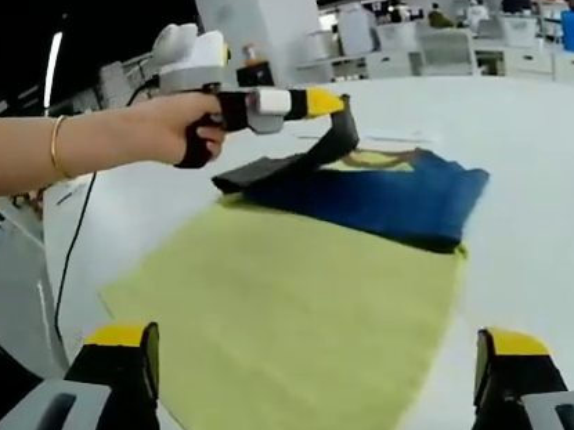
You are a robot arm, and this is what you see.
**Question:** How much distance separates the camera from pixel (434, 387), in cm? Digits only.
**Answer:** 14.1

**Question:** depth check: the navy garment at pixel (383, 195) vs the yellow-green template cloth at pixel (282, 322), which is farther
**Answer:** navy garment

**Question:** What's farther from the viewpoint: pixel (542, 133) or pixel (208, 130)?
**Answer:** pixel (542, 133)

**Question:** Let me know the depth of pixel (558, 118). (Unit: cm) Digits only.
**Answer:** 36.9

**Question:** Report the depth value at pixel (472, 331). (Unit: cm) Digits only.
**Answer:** 16.2

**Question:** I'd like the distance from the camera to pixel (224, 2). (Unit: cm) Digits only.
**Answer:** 240.7

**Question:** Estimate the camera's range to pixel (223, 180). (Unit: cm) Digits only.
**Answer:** 46.1

